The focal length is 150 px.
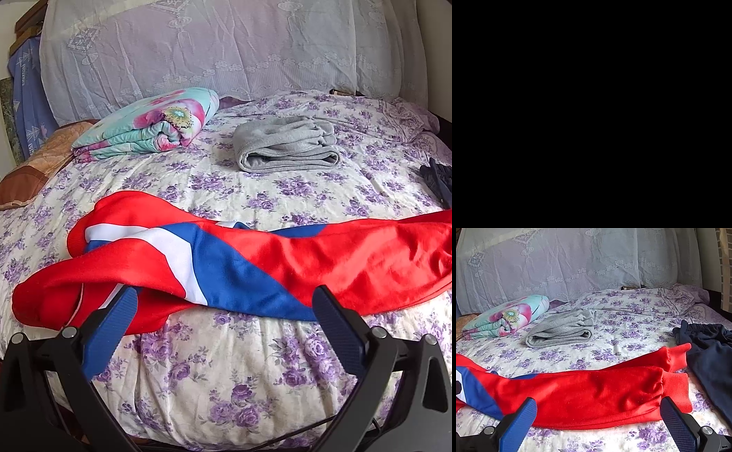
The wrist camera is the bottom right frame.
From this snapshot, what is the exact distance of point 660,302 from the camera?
0.772 metres

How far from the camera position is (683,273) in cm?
79.7

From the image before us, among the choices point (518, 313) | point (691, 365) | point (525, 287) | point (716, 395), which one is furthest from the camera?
point (525, 287)

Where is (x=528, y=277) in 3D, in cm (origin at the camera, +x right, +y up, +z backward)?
(-44.5, 43.4, -91.7)

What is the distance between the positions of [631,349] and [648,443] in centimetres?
28.3

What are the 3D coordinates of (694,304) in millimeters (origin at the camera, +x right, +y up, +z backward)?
(545, 212, -697)

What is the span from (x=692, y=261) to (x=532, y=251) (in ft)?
3.396

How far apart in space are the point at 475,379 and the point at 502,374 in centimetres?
10.7

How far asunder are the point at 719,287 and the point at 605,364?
87.8 cm

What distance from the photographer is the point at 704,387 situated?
219mm

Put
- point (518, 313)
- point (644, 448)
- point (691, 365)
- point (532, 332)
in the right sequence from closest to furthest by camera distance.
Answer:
1. point (644, 448)
2. point (691, 365)
3. point (532, 332)
4. point (518, 313)

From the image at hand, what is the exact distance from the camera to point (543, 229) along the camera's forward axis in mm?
789

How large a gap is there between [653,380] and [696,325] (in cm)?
35.1

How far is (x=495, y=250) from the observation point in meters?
0.808

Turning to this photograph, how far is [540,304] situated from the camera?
86.4cm

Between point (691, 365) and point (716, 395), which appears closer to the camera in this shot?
point (716, 395)

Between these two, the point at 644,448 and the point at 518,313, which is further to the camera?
the point at 518,313

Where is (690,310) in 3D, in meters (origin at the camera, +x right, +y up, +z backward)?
(0.506, 0.168, -0.692)

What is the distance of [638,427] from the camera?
7.31 inches

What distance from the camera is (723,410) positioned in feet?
0.515

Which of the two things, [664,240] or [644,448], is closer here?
[644,448]

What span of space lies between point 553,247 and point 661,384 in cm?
98.8

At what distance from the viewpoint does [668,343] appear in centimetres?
43.2
